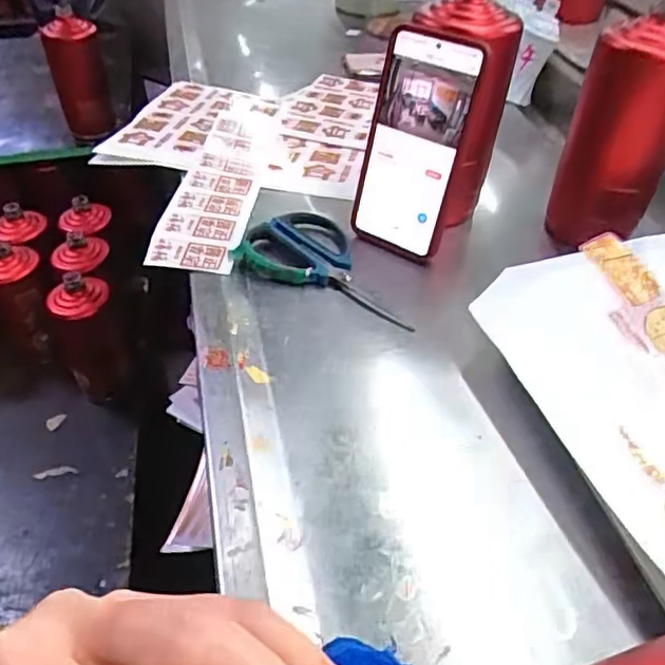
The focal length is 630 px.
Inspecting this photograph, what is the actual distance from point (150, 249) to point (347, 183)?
8.42 inches

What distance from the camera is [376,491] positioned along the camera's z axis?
360 mm

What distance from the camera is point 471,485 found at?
365mm

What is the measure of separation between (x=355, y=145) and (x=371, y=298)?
0.276 meters

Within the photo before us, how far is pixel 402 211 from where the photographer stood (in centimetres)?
52.3

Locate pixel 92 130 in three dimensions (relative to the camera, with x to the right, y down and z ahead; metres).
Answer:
(-0.413, -0.348, 1.090)

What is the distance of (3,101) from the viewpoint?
1.188 metres

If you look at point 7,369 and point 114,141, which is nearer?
point 114,141

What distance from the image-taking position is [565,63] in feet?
2.758

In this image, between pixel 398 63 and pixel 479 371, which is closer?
pixel 479 371

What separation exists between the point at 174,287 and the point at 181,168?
0.498 meters

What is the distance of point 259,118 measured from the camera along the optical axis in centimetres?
74.7

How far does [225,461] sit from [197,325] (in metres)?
0.122

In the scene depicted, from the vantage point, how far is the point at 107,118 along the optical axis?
106.9 cm

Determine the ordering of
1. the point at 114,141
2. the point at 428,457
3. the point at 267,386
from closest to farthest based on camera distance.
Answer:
the point at 428,457, the point at 267,386, the point at 114,141

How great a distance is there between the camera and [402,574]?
0.323 metres

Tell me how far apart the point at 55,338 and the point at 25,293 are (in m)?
0.090

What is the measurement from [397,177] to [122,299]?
0.724 m

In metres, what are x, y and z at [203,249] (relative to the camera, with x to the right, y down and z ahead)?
(-0.106, -0.068, 0.518)

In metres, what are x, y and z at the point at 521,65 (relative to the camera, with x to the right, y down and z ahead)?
(0.243, -0.341, 0.811)

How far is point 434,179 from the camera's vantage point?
49.8 centimetres

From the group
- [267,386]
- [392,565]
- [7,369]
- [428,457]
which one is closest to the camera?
[392,565]

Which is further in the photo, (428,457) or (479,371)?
(479,371)
